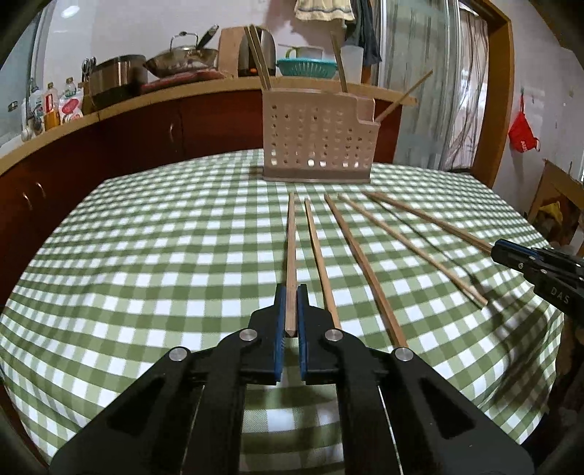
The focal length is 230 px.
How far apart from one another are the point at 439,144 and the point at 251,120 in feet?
4.987

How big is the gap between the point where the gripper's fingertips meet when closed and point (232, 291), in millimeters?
64

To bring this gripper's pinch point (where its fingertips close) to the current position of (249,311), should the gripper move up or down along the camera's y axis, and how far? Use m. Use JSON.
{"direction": "down", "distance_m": 0.021}

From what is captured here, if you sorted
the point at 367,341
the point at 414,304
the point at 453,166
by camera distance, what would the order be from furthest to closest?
the point at 453,166 > the point at 414,304 > the point at 367,341

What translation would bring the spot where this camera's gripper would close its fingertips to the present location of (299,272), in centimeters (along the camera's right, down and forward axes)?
(0.7, -0.3, 6.3)

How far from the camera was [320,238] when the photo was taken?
23.6 cm

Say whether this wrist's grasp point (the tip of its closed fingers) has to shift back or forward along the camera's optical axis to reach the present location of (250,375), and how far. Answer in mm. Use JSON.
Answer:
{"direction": "back", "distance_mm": 71}

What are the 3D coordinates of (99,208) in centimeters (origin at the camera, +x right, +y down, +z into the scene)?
(-33.2, -4.7, 28.0)

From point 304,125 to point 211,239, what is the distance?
0.667ft

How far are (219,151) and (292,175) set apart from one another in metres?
0.436

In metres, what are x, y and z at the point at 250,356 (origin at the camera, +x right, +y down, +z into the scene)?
(-0.014, 0.040, 0.067)

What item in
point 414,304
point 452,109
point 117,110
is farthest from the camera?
point 452,109

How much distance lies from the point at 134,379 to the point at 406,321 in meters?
0.205

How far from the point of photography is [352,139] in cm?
31.3

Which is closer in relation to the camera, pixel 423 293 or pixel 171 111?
pixel 423 293

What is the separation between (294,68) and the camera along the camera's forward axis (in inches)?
29.77

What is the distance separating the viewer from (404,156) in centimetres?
153.9

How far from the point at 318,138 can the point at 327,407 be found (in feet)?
1.049

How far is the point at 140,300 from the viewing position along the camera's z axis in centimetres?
15.4

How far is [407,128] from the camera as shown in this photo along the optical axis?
1.402 meters

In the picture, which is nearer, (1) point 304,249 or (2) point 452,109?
(1) point 304,249

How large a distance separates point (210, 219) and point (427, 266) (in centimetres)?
25.0

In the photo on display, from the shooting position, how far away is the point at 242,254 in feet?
0.690

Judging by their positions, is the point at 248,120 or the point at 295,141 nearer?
the point at 295,141

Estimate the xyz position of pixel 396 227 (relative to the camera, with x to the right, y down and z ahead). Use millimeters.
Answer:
(131, -11, 260)

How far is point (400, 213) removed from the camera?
28.8 cm

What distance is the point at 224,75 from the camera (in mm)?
874
